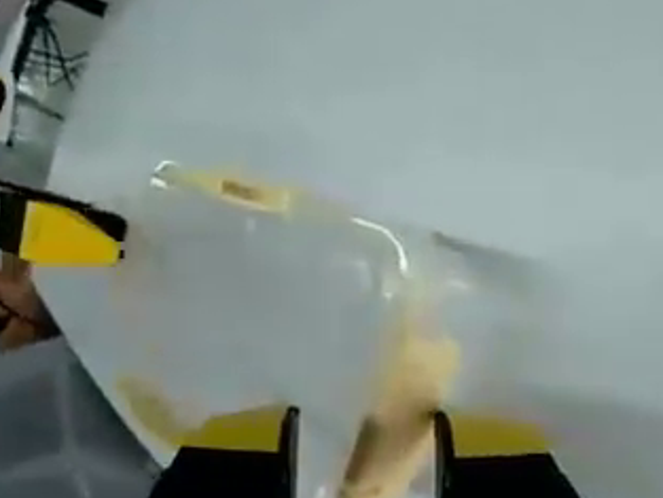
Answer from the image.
Say the depth of point (458, 227). roughly 0.19 metres
Say the depth of point (456, 443). roughly 0.09 metres
Say the depth of point (151, 68). roughly 0.43 metres
Say the depth of point (123, 361). roughly 0.37 metres
Say the depth of point (477, 15). roughly 0.19 metres
Say the depth of point (41, 418). roughly 0.38 metres
Need depth of point (522, 206) from the camera. roughly 0.17 metres
